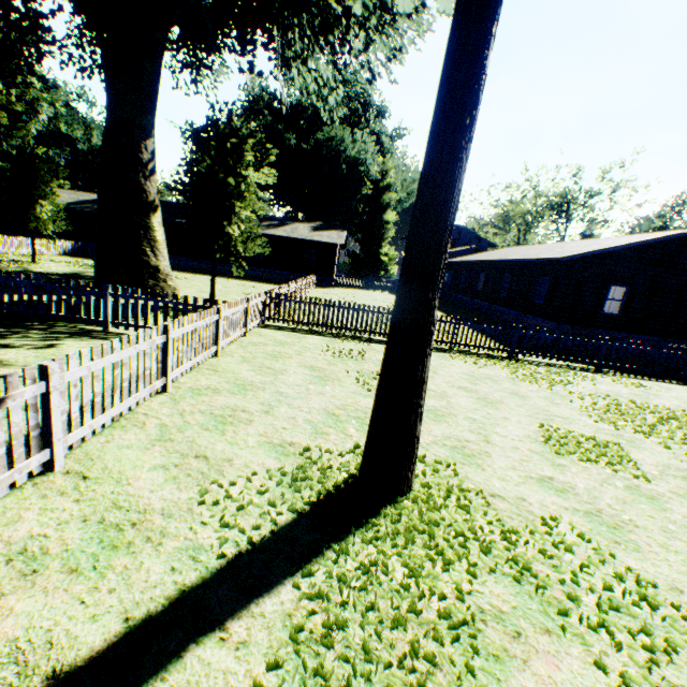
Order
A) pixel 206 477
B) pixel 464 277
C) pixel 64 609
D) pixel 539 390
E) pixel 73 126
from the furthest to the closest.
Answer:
pixel 73 126
pixel 464 277
pixel 539 390
pixel 206 477
pixel 64 609

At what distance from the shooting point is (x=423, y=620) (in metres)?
2.79

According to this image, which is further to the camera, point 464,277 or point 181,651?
point 464,277

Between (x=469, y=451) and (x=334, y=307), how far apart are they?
876 cm

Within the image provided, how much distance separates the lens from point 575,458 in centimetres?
602

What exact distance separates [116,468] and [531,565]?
15.8ft

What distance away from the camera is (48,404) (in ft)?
12.3

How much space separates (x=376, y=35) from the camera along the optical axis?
561 inches

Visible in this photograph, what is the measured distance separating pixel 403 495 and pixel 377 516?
501mm

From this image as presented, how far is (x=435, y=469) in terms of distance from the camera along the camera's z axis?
197 inches

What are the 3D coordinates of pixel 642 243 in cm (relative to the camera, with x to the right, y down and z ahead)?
(1514, -508, 1739)

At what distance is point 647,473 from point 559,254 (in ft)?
52.6

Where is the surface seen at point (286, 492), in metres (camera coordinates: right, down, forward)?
(-0.69, 1.80, 4.16)

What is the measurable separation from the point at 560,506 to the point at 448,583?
240 centimetres

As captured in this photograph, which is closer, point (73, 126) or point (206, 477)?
point (206, 477)

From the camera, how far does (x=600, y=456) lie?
6129 mm

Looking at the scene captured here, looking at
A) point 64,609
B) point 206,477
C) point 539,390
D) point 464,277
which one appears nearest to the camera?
point 64,609

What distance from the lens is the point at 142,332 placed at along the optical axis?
5.44 metres

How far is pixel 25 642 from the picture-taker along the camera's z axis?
233cm

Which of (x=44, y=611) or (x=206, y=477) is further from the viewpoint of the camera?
(x=206, y=477)

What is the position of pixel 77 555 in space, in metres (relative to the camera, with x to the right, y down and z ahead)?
(-2.31, 1.85, 2.99)

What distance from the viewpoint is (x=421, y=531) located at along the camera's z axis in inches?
149

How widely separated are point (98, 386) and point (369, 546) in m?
4.00
